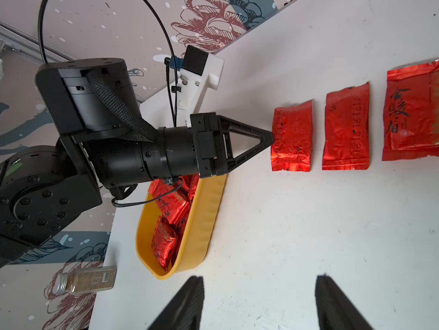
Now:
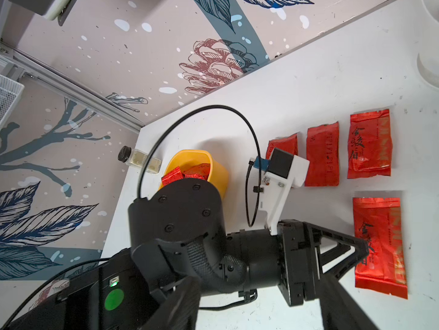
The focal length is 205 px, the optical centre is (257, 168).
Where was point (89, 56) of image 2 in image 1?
[70, 21]
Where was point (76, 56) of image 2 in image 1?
[57, 22]
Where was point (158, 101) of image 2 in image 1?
[154, 72]
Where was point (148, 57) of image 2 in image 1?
[134, 17]
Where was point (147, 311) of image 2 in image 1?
moved
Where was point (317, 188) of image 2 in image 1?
[336, 173]
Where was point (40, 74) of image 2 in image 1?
[22, 46]
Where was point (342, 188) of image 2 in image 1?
[373, 175]
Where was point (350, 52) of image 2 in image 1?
out of view
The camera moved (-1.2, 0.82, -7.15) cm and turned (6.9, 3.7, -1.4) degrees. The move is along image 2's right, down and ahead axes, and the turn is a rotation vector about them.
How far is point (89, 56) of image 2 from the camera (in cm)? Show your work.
Match in image 1: (70, 21)
Lens distortion: small, but non-square pixels can throw off triangulation
Estimated depth ≈ 61.1 cm
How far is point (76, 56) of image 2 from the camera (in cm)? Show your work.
Match in image 1: (57, 22)
Lens distortion: small, but non-square pixels can throw off triangulation
Estimated depth ≈ 61.3 cm
